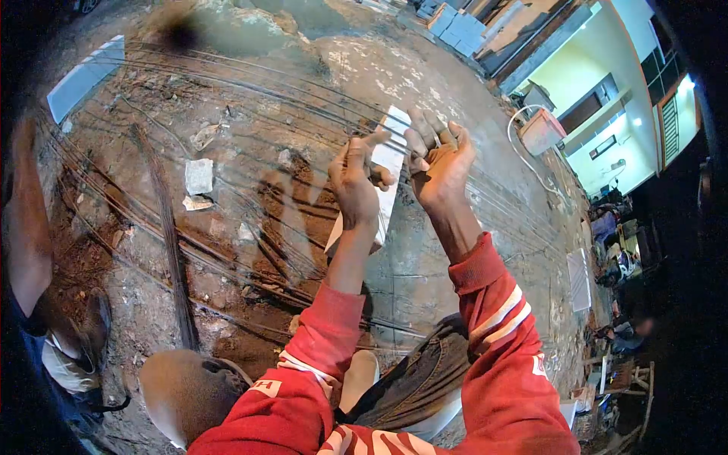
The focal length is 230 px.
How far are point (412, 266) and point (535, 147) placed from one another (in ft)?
9.684

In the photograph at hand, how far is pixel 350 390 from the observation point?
0.518m

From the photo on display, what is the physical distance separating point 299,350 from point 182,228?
20.62 inches

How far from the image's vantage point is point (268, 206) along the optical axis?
27.44 inches

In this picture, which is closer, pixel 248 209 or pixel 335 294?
pixel 335 294

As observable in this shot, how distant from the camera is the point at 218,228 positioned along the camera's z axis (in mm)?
608

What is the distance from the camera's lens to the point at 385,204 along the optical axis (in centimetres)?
61.1

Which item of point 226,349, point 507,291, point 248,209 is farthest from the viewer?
point 248,209

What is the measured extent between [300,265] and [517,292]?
1.868 feet

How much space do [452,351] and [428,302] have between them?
0.516 meters

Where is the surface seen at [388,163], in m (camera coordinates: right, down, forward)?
(0.086, -0.163, 0.684)

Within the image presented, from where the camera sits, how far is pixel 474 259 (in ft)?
0.904

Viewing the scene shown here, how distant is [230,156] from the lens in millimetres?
696

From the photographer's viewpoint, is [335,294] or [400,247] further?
[400,247]

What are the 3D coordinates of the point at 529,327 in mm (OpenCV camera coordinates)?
(233, 150, 231)

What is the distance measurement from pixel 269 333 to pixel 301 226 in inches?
13.61

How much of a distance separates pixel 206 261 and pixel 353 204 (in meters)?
0.509

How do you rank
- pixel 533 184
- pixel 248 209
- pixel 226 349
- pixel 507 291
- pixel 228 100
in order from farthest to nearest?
pixel 533 184
pixel 228 100
pixel 248 209
pixel 226 349
pixel 507 291

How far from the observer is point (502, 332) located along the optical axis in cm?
23.7

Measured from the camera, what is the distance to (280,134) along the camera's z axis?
2.667 feet

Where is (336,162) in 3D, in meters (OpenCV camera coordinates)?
(-0.030, -0.074, 0.304)

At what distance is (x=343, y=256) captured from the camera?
0.968ft
